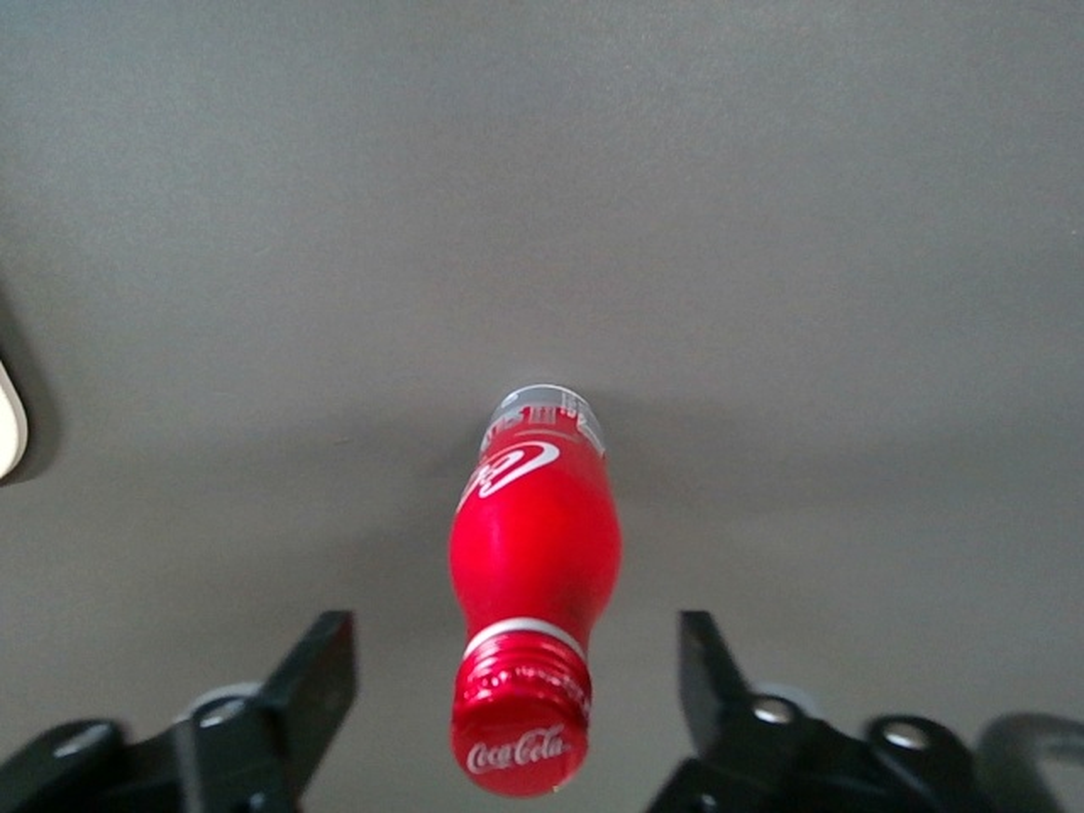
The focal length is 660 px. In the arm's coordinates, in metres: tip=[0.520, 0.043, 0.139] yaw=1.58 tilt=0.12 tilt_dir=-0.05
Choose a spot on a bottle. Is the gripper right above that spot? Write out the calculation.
Bottle: pixel (534, 541)
Spot straight below the gripper: (508, 631)
Gap right in the image ≈ 0.006 m
Gap up in the image ≈ 0.021 m
Image right, in the arm's axes = (cos(yaw), sin(yaw)) = (cos(1.58), sin(1.58)) = (-0.009, 1.000)
Image up, in the arm's axes = (-sin(yaw), cos(yaw)) = (-1.000, -0.009)
Move = gap right × image right + gap up × image up = 0.006 × (-0.009, 1.000) + 0.021 × (-1.000, -0.009) = (-0.021, 0.006) m
Target = tip + move = (0.520, 0.043) + (-0.021, 0.006) = (0.499, 0.049) m
Length of the move = √((-0.021)² + 0.006²) = 0.022 m
Lined up (within 0.02 m)? 0.022 ≥ 0.02, so no
